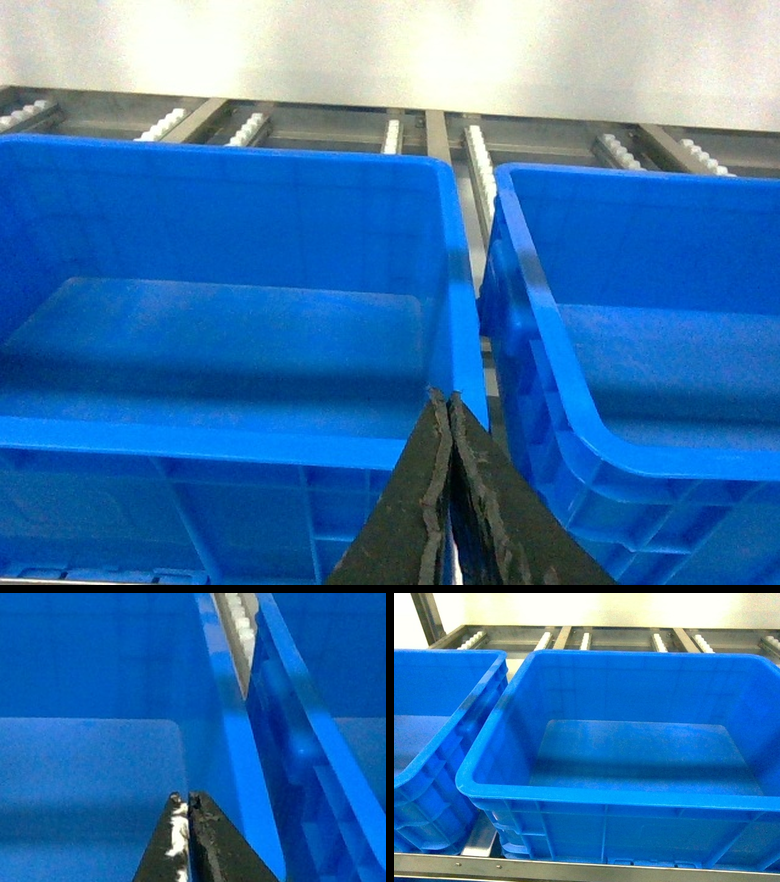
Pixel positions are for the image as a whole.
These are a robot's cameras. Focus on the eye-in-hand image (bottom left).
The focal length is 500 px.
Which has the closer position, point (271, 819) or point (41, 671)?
point (271, 819)

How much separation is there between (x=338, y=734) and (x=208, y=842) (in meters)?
0.223

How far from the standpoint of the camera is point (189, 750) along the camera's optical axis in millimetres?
460

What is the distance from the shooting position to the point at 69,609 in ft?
1.435

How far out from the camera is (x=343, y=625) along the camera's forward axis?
48.3 cm

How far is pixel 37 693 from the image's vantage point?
492 millimetres

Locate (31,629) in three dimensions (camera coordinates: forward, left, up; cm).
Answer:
(44.6, 14.9, 10.0)

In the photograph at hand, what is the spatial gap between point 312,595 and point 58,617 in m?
0.230

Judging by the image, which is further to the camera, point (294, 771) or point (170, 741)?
point (170, 741)

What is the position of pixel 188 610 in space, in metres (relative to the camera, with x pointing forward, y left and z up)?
(0.442, 0.004, 0.113)

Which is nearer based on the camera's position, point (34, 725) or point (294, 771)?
point (294, 771)

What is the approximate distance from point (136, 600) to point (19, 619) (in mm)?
109

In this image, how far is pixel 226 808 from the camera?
0.921ft

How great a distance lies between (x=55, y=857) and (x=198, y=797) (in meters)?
0.324

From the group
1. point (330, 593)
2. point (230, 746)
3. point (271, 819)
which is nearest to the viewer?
point (271, 819)

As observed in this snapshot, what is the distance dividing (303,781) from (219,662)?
4.03 inches

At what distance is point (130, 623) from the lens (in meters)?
0.451

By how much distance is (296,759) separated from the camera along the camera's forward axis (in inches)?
11.80

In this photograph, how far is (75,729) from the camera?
0.499 metres

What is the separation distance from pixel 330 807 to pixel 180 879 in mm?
205

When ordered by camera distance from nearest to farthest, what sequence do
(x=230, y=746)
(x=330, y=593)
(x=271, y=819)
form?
(x=271, y=819) < (x=230, y=746) < (x=330, y=593)

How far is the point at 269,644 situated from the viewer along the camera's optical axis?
1.289ft

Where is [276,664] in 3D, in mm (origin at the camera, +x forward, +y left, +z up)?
(371, -60, 54)
